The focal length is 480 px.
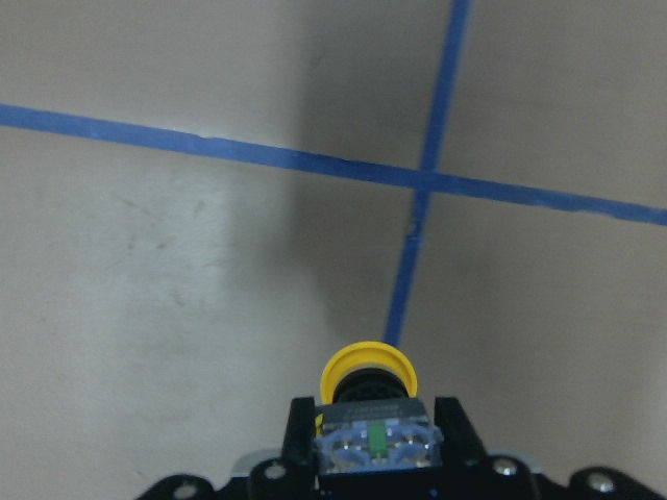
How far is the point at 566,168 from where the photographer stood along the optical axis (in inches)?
10.84

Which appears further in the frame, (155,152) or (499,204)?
(499,204)

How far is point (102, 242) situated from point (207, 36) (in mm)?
115

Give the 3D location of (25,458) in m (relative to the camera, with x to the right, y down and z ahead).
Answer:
(-0.169, 0.112, 0.260)

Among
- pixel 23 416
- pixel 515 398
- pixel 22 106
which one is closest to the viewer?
pixel 22 106

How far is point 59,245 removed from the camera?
0.24m

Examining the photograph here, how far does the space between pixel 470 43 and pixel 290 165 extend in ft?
0.38

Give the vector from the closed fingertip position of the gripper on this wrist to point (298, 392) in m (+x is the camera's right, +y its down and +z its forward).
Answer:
(-0.034, 0.023, 0.117)

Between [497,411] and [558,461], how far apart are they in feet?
0.20

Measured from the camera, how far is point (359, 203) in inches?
10.30

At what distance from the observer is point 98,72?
0.23 meters

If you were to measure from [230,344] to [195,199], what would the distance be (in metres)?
0.08

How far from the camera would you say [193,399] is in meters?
0.27

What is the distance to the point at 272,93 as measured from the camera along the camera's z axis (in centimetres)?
24.4

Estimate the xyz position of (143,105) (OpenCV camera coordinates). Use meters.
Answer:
(-0.095, -0.072, 0.237)

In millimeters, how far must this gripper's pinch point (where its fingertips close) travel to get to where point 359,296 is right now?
116

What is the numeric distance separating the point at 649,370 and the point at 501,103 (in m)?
0.20

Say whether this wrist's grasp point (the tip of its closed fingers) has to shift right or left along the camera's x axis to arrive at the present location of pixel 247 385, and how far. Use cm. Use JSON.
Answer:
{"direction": "left", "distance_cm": 6.2}

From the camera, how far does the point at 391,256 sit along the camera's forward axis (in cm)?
27.0

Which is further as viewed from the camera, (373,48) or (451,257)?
(451,257)

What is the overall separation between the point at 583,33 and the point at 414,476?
0.819 ft

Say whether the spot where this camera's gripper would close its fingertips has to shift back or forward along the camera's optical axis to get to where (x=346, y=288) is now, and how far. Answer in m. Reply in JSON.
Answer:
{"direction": "forward", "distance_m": 0.109}

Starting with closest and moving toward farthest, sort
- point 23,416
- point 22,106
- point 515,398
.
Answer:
1. point 22,106
2. point 23,416
3. point 515,398

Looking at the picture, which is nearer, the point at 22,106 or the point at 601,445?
the point at 22,106

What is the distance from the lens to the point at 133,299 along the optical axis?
25.3 cm

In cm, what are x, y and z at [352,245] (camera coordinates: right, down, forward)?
(0.9, -0.4, 26.5)

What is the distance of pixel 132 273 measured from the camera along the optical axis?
25.1 cm
